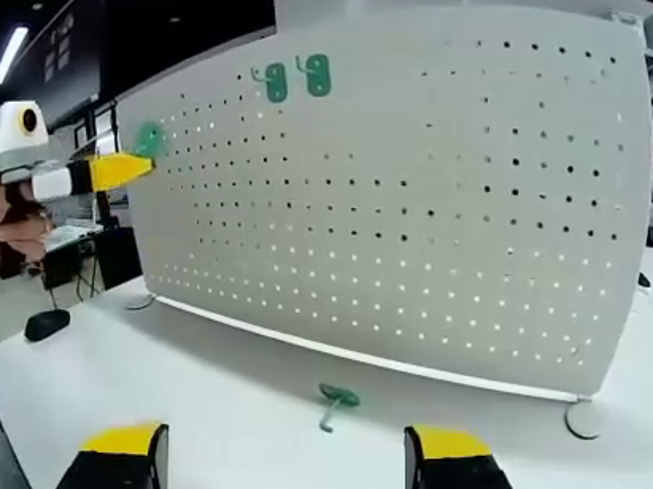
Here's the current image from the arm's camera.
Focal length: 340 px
The spot at pixel (432,397) is at a depth of 31.0 cm.
The distance between the lens and the spot at pixel (560,383) is 27.0 cm.
Given the spot at pixel (65,364) and the spot at pixel (550,213), the farther one from the lens is the spot at pixel (65,364).
The spot at pixel (550,213) lies at a distance from the spot at pixel (560,383) of about 17.8 cm.
